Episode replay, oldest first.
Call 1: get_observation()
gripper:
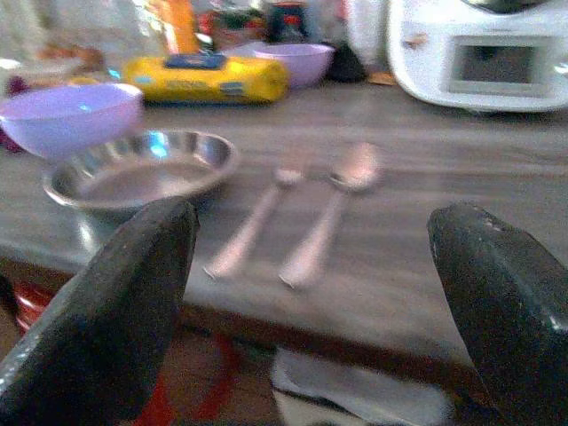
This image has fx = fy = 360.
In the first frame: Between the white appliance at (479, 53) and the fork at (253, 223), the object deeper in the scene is the white appliance.
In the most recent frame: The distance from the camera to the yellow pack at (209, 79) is 49.1 cm.
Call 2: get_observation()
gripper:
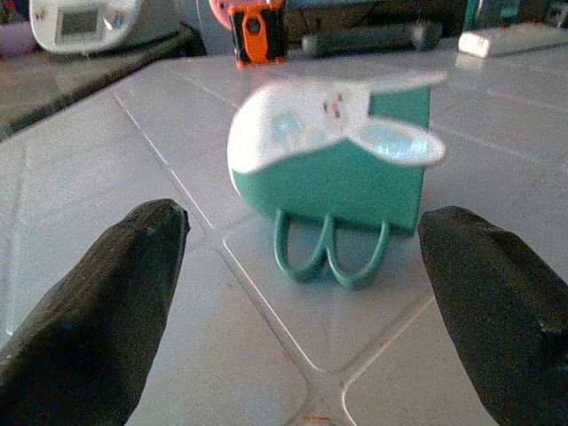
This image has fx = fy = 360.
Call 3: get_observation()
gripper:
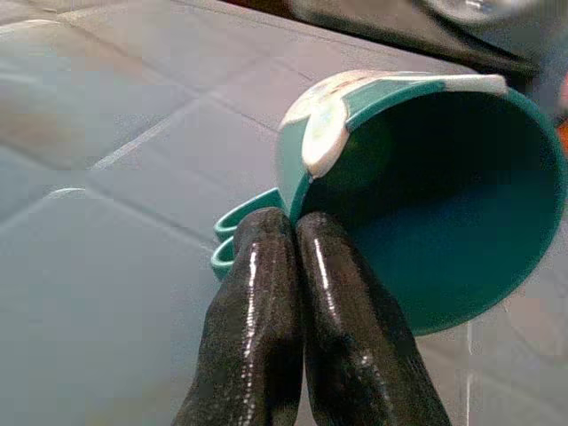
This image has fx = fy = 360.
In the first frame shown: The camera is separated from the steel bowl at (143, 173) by 30.5 cm.
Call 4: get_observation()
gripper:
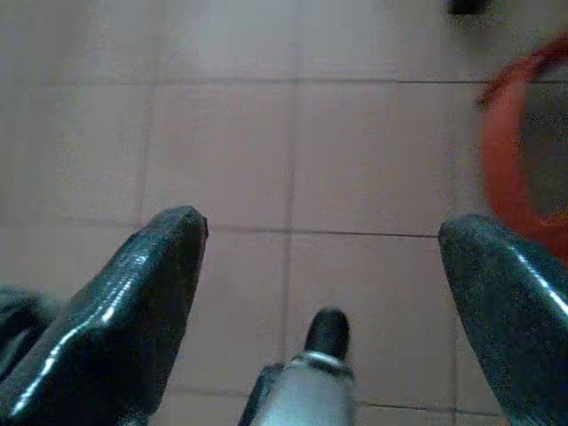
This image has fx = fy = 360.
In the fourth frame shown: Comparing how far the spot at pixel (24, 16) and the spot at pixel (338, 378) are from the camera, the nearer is the spot at pixel (338, 378).
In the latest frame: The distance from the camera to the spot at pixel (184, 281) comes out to 8.3 cm.
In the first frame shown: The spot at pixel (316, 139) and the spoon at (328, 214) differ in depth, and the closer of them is the spoon at (328, 214).
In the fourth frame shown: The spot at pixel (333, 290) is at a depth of 66.0 cm.
